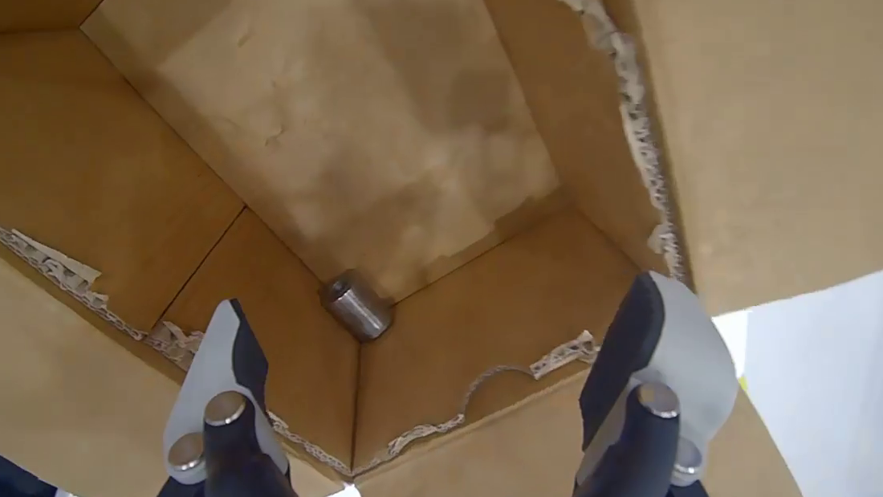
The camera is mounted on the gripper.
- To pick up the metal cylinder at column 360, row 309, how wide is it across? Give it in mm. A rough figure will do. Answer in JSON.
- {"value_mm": 38}
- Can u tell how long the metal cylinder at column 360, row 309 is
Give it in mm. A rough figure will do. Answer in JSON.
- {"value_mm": 61}
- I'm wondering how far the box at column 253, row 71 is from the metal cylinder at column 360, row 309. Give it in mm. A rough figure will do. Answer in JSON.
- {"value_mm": 191}
